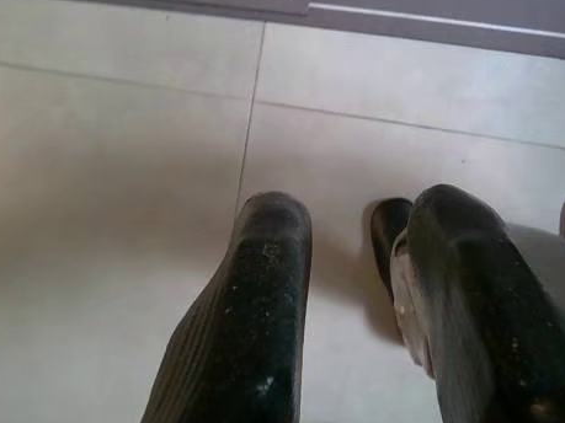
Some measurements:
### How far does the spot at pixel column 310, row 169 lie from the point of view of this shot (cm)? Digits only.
61.8

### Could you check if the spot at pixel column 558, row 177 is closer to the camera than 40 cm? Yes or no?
No

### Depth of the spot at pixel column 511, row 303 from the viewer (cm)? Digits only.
6.2

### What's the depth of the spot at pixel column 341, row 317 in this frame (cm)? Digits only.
62.7

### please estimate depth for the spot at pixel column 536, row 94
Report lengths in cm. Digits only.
57.5

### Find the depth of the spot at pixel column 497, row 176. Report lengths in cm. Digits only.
59.2

